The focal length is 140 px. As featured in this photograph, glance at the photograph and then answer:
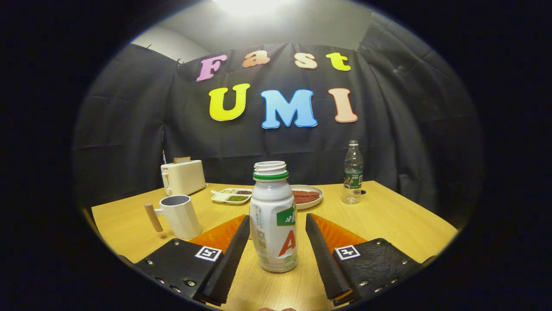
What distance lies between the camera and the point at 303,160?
2.697 feet

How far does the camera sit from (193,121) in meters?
0.89

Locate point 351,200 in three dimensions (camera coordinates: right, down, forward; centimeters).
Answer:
(23.2, 14.1, 39.4)

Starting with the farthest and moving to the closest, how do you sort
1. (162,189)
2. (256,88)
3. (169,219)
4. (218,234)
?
(256,88) > (162,189) > (169,219) > (218,234)

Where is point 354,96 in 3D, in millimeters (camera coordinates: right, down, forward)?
(501, -495, 756)

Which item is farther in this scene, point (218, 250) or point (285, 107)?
point (285, 107)

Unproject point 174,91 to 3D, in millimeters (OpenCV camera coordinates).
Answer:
(-995, -746, 893)

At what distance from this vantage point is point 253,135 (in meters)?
0.84

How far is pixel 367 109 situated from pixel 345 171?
654 mm

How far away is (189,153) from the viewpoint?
91.0 centimetres

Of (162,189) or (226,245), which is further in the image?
(162,189)

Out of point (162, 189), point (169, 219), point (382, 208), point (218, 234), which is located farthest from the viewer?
point (162, 189)

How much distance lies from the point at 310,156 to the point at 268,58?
0.90 meters

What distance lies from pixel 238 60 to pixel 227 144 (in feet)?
2.62

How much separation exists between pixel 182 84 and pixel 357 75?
1479mm

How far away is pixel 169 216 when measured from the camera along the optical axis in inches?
7.81

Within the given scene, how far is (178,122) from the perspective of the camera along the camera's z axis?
906 mm

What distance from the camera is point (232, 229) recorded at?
110 millimetres

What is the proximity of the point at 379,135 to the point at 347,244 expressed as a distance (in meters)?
0.90

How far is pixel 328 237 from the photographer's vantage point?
0.10 metres

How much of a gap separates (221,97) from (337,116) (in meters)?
0.80

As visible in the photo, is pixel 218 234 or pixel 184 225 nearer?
pixel 218 234

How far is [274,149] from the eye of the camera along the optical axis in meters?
0.84
